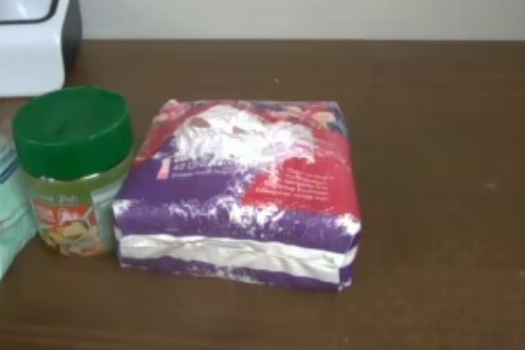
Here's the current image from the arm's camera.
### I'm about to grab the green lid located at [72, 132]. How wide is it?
6.1 centimetres

